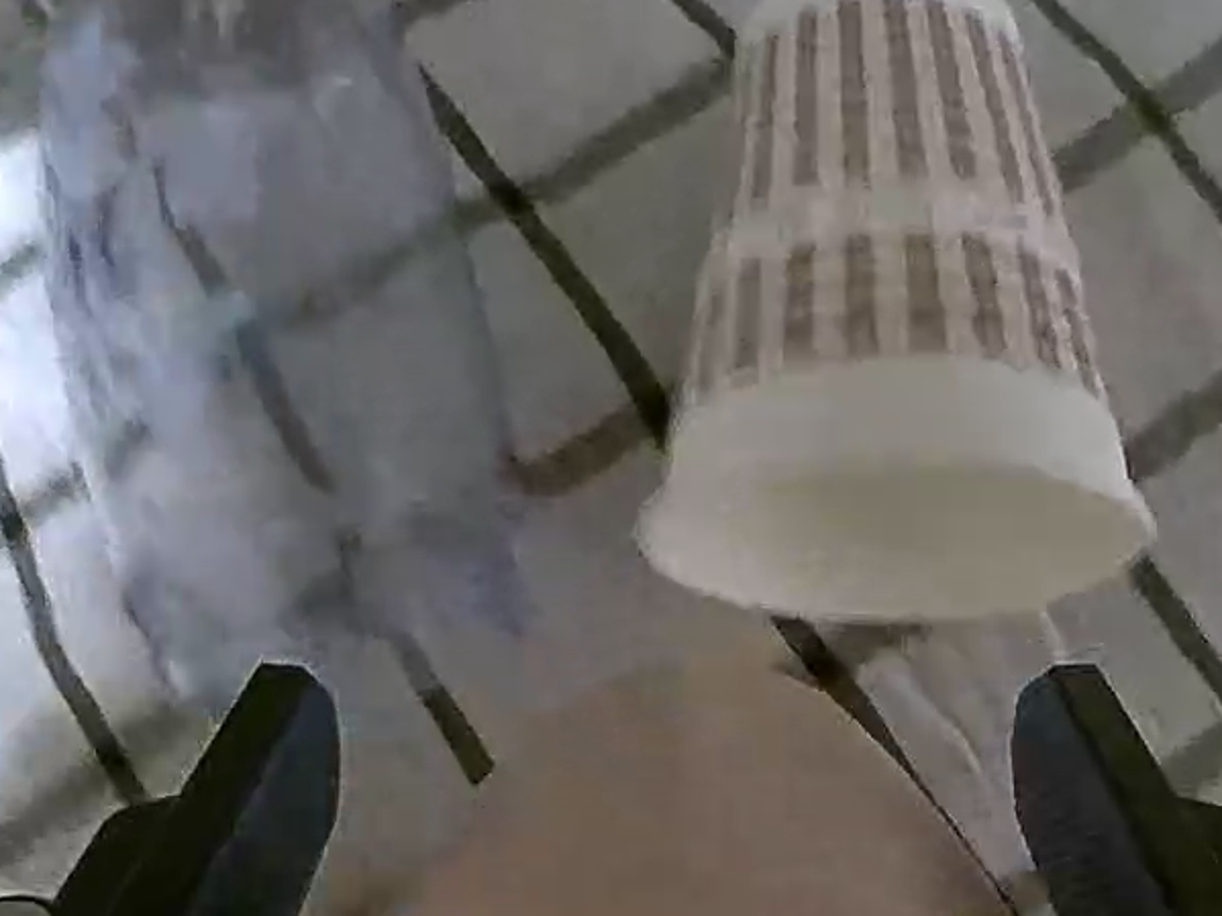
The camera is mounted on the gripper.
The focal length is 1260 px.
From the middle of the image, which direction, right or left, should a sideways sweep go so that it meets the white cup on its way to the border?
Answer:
right
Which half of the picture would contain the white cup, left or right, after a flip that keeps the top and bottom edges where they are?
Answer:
left
